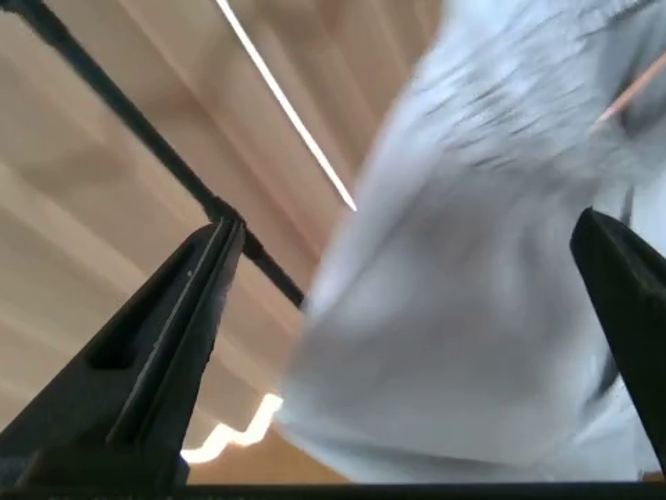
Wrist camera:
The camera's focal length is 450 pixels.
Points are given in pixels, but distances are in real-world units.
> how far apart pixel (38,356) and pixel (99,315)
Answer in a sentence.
Measured point to point, pixel (38,356) and pixel (99,315) are 144 mm apart.
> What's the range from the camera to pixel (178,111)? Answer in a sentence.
From where the picture was taken, pixel (178,111) is about 678 mm away.
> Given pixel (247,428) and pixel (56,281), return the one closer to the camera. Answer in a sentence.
Between pixel (247,428) and pixel (56,281), the one closer to the camera is pixel (56,281).
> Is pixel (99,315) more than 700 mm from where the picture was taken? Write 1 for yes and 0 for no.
1
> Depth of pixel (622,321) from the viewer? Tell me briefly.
The z-distance from the camera to pixel (622,321) is 145 mm.
